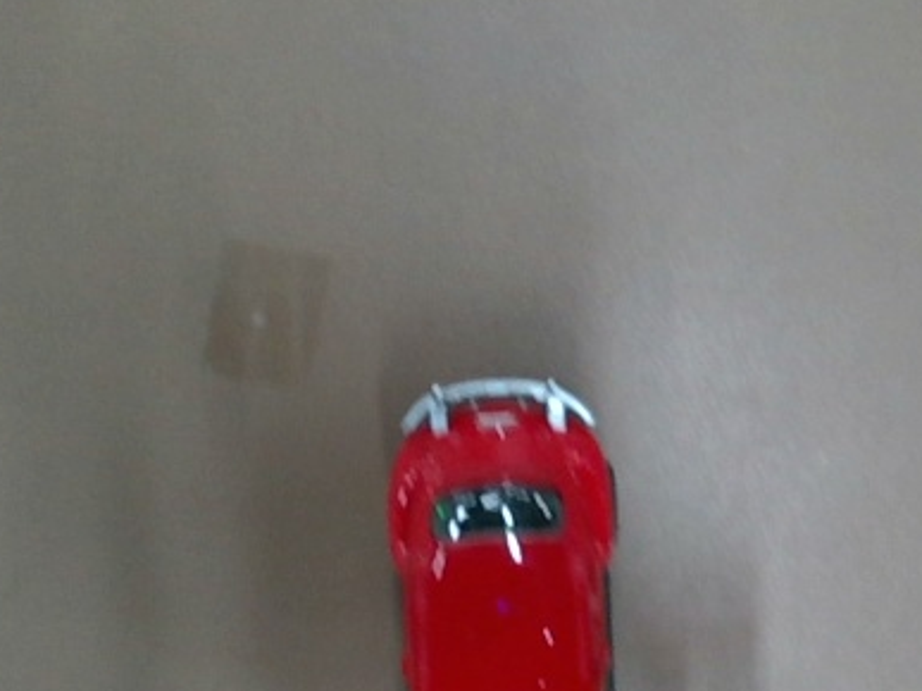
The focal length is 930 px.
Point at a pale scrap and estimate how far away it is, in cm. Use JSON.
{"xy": [263, 306], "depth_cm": 19.5}
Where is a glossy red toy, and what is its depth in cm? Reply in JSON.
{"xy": [506, 685], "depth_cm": 17.3}
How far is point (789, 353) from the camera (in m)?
0.20
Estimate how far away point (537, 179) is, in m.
0.20
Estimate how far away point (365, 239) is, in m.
0.20
